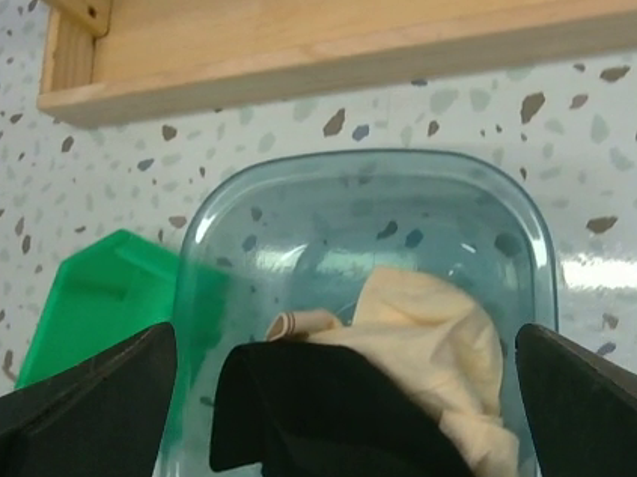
What is the true 3D distance from the point at <449, 298> to the point at <592, 194>? (Unit: m) Roughly is fine. Use a full sentence. Answer: Measured in 3D, the distance from the point at <449, 298> to the point at <592, 194> is 0.12 meters.
Please tell me the depth of the point at <229, 100> as seen from the camera. (Unit: m) Roughly is fine. Use a full sentence. Answer: Measured from the camera, the point at <229, 100> is 0.53 meters away.
Note to self: check how much farther the point at <167, 188> is from the camera than the point at <449, 298>. (Unit: m) Roughly is fine. Use a full sentence. Answer: The additional distance from the camera to the point at <167, 188>, beyond the point at <449, 298>, is 0.17 meters.
